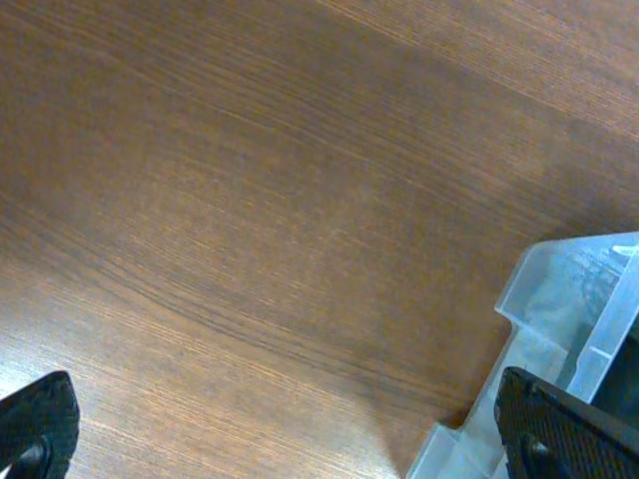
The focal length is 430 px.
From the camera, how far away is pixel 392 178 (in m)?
0.35

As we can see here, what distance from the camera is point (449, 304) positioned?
35.9 centimetres

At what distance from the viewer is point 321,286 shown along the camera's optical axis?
0.35 metres

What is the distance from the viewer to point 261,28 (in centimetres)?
33.8

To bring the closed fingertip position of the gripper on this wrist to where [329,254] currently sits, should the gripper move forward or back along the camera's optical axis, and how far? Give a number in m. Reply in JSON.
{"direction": "forward", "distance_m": 0.254}

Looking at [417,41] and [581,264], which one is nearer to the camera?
[581,264]

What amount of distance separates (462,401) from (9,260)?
382 millimetres

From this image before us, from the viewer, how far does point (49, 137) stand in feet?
1.06

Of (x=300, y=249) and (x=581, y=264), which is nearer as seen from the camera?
(x=581, y=264)

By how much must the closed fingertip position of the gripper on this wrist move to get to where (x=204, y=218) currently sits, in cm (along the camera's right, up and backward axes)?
(-8.4, 5.0, -24.3)

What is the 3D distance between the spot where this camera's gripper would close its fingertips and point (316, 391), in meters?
0.27

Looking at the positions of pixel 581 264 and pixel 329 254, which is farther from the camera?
pixel 329 254

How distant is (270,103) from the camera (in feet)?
1.12

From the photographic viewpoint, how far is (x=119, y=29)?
32.7cm

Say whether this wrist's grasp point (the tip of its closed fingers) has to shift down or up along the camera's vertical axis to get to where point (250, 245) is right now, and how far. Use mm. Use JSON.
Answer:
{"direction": "up", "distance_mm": 29}

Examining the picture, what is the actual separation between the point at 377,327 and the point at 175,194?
0.636 ft

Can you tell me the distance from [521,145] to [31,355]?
1.408 ft

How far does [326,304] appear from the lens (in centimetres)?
34.9

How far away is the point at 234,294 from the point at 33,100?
0.721ft

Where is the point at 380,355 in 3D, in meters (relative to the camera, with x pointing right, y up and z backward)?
(0.049, -0.095, -0.355)

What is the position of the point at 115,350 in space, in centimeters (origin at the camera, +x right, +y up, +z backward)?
(-16.3, -8.9, -33.4)

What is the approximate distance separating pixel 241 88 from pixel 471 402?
316 millimetres

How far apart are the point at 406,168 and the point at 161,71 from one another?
20.9 centimetres

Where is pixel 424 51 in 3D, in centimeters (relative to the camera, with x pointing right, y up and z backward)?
(8.3, 15.1, -35.1)

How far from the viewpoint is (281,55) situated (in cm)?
34.0
